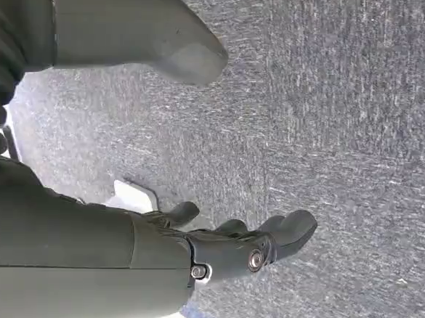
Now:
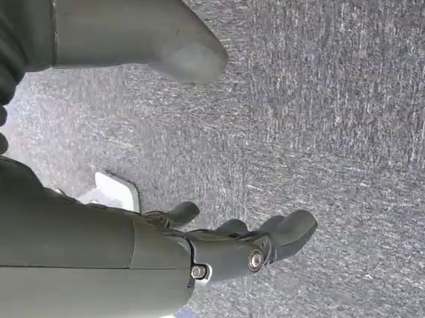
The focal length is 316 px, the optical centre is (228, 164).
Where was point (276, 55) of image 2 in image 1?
[295, 51]
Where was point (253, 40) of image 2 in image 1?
[270, 37]
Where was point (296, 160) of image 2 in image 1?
[319, 159]
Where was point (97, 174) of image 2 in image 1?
[116, 182]
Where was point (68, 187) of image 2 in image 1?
[88, 196]
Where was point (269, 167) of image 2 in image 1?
[291, 168]
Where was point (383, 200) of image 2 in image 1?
[416, 197]
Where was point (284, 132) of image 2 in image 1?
[305, 131]
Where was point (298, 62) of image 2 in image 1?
[319, 57]
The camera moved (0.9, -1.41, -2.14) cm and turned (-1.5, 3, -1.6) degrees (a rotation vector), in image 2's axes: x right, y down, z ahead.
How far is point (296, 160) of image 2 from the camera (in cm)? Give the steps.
Same point in image 1: (319, 159)
Lens distortion: small
Without the rotation = (319, 159) rotated by (1.5, -3, 1.6) degrees = (302, 153)
Parallax in y = 153 - 160 = -7 px, too small to triangulate
Estimated depth ≈ 73.3 cm
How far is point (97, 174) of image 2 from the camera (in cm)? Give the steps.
Same point in image 1: (116, 182)
Lens distortion: small
Without the rotation = (116, 182) rotated by (1.5, -3, 1.6) degrees = (97, 171)
Parallax in y = 171 - 174 = -3 px, too small to triangulate
Estimated depth ≈ 139.9 cm
